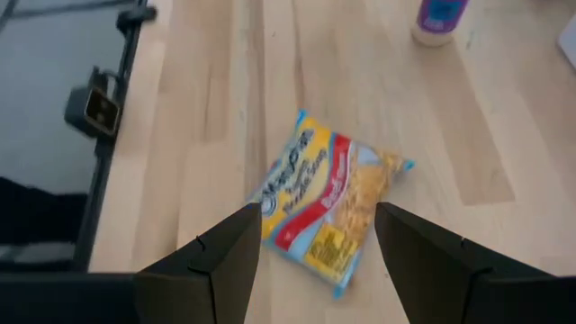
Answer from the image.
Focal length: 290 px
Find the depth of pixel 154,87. 14.8 in.
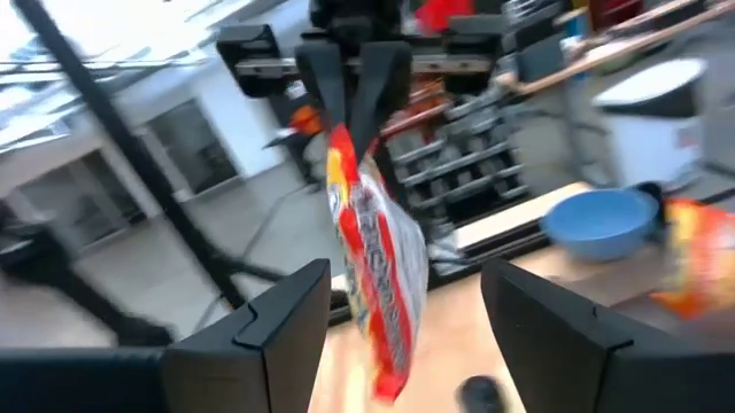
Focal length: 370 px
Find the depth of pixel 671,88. 66.6 in.
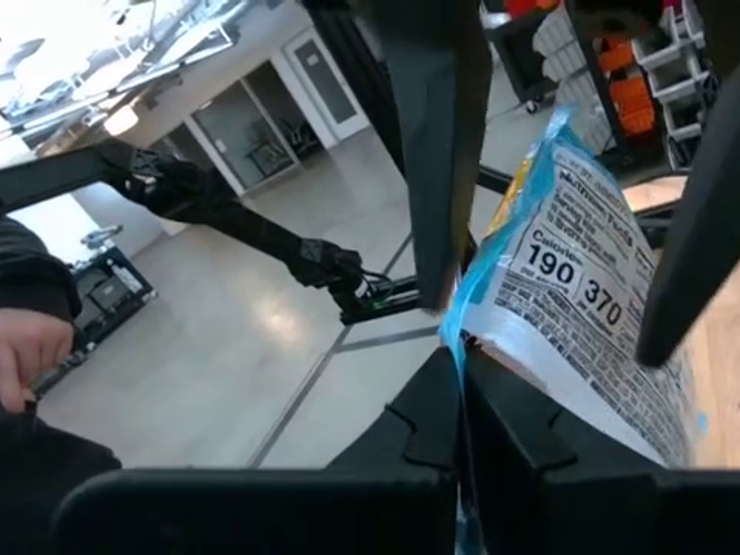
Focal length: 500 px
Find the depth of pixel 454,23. 3.9 in.
